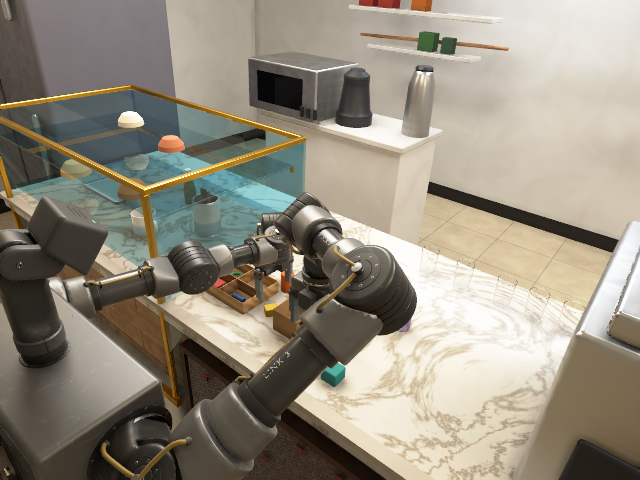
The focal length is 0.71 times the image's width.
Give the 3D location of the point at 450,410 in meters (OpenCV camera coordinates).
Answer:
(0.320, 0.418, 1.135)

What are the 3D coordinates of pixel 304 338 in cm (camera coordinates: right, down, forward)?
(-2.1, 13.1, 61.3)

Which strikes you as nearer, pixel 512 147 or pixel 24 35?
pixel 24 35

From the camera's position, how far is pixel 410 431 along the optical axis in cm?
107.7

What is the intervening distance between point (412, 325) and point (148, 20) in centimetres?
203.5

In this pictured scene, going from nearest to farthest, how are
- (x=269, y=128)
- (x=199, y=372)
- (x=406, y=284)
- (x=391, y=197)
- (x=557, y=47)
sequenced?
(x=406, y=284) → (x=199, y=372) → (x=269, y=128) → (x=391, y=197) → (x=557, y=47)

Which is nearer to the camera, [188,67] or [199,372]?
[199,372]

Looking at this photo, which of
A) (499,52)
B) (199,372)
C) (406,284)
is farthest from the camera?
(499,52)

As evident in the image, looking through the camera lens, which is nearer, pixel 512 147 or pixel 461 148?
pixel 512 147

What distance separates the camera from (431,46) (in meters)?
3.490

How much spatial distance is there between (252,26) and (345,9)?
1284 mm

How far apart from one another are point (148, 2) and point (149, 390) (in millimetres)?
2273

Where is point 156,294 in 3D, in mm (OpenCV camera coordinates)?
(-363, 121, 1027)

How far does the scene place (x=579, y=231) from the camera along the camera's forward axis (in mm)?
3866

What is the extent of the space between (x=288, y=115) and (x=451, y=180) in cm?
221.4

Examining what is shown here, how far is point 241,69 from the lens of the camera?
5338 mm

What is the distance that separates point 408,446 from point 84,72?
2.164m

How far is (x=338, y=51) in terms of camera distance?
470.4 cm

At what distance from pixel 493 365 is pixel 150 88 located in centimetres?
218.7

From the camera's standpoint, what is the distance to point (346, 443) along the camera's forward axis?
1064 mm

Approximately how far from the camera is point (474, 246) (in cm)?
375.3

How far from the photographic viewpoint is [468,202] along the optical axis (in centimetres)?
440.1

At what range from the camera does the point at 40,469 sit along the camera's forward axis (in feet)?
1.815
